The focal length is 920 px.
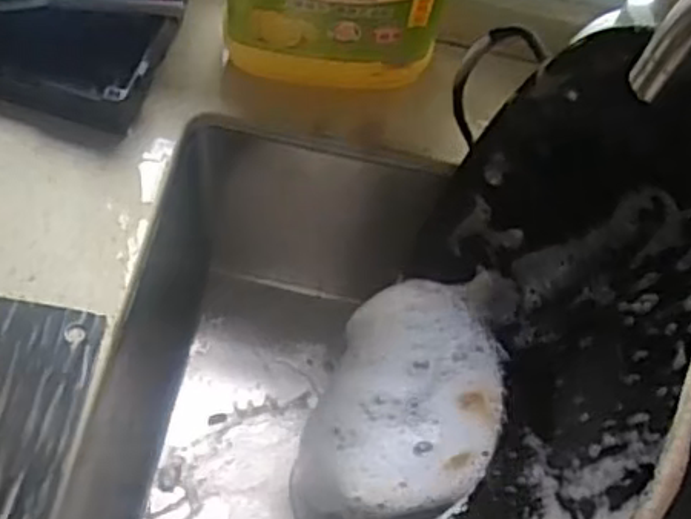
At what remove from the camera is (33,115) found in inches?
24.85

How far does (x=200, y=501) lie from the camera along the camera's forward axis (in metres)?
0.738

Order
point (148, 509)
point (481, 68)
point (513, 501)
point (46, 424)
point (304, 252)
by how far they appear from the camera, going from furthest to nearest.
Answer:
point (304, 252)
point (148, 509)
point (481, 68)
point (513, 501)
point (46, 424)

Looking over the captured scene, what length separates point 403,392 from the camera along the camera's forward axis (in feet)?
2.059

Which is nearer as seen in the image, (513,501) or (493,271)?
(513,501)

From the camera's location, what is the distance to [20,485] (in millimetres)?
504

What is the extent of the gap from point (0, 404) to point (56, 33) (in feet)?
0.850

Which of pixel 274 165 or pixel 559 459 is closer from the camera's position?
pixel 559 459

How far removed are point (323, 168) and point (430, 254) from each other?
0.203 m

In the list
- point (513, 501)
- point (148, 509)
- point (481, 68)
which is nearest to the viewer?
point (513, 501)

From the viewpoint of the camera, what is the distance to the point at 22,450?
20.25 inches

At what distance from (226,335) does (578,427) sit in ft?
1.131

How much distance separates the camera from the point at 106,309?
0.570m

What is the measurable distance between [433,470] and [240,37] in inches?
12.58

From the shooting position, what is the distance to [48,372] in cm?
54.1

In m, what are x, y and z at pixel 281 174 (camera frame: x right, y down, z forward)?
(-0.060, -0.079, 0.847)

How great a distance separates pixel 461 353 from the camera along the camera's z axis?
2.076 ft

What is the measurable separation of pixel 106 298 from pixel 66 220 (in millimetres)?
66

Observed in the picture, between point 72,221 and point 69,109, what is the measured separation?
0.283 feet

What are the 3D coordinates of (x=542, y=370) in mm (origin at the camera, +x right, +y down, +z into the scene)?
(129, 73, 612)

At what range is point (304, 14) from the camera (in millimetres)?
598

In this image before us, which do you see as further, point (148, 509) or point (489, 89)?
point (148, 509)

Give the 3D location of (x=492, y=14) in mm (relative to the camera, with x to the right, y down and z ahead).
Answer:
(105, -177, 673)
